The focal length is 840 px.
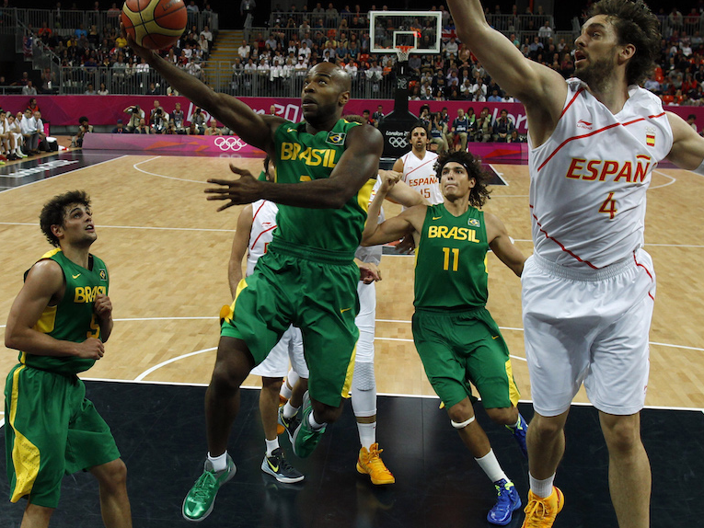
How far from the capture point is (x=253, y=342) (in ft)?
13.0

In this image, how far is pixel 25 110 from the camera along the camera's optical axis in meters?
26.5

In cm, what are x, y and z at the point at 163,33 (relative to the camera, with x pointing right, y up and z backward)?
(-92, 112, -405)

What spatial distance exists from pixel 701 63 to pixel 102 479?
98.9 ft

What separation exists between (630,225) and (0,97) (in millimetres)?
27103

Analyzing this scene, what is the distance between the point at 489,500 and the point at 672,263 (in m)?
8.37

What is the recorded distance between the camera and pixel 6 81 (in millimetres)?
32839

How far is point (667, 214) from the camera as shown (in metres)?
16.9

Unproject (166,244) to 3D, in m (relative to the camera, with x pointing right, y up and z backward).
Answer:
(-2.87, 0.31, -12.98)

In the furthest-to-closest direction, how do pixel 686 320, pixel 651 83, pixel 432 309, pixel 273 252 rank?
pixel 651 83
pixel 686 320
pixel 432 309
pixel 273 252

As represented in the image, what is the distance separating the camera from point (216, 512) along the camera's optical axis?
16.4 feet

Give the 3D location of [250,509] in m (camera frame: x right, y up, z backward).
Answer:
(-0.60, -1.45, -5.05)

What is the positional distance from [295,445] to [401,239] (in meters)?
1.80

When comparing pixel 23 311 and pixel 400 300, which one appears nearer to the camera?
pixel 23 311

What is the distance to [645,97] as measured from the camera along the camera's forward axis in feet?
11.5

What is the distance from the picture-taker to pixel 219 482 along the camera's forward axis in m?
4.20

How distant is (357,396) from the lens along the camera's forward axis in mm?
5530

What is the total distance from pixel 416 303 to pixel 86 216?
2.23m

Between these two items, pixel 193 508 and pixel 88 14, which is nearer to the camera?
pixel 193 508

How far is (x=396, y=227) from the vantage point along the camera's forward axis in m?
5.89

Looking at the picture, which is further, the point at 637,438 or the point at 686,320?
the point at 686,320

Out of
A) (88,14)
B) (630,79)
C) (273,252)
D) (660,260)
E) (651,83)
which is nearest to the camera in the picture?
(630,79)

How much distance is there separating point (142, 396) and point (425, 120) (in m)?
18.9
